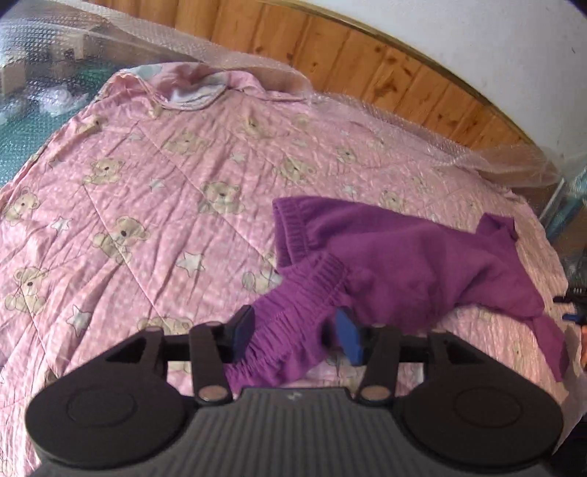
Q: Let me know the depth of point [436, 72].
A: 48 centimeters
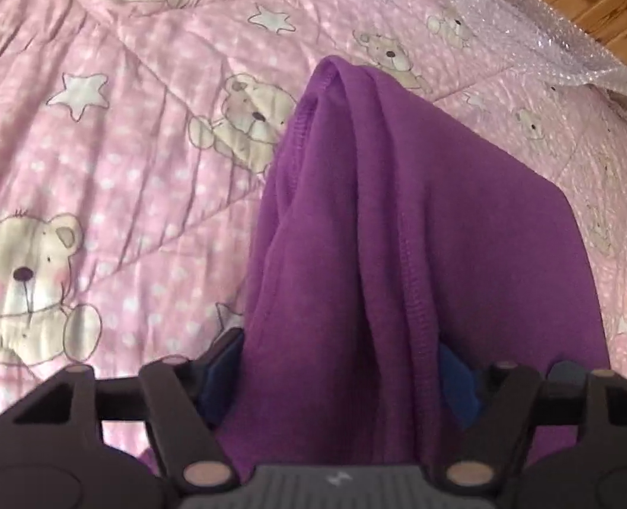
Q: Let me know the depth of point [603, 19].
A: 45 centimeters
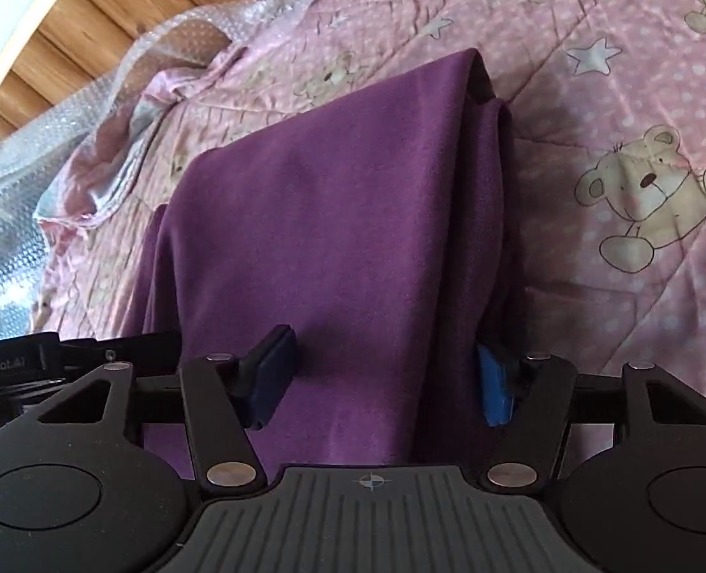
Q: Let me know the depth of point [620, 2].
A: 19 centimeters
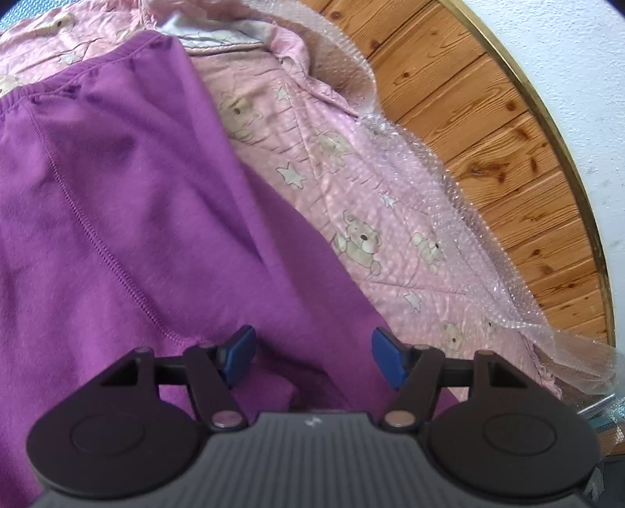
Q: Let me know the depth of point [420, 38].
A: 26 centimeters
